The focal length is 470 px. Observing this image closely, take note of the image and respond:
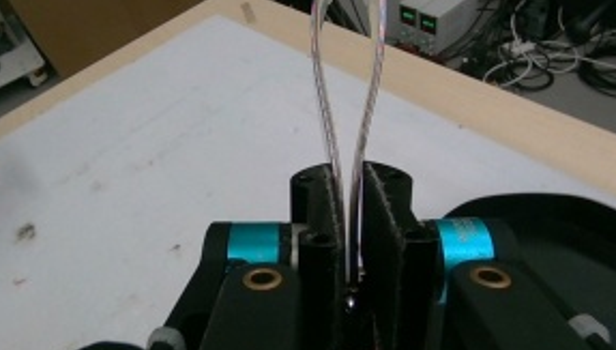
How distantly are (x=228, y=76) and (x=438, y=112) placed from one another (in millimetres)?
232

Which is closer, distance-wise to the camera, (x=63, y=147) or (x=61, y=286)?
(x=61, y=286)

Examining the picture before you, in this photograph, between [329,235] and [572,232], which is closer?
[329,235]

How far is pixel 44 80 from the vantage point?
1.79 metres

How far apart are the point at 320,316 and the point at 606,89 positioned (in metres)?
1.52

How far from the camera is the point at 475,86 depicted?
46.7 cm

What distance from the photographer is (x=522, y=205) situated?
318 mm

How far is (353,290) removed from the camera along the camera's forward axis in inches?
3.72

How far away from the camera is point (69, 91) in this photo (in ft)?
1.95

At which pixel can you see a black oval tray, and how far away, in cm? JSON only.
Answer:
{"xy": [595, 241], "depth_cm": 31.1}

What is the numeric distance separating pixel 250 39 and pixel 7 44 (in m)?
1.79

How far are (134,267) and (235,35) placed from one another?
1.093ft

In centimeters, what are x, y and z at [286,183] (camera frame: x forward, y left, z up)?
(39.3, 1.9, -0.7)

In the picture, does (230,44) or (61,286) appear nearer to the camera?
(61,286)

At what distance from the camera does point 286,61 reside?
20.50 inches

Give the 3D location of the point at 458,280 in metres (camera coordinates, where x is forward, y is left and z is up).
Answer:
(0.069, -0.022, -0.016)

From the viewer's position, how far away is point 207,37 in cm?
58.9

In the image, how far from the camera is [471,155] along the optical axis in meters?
0.39
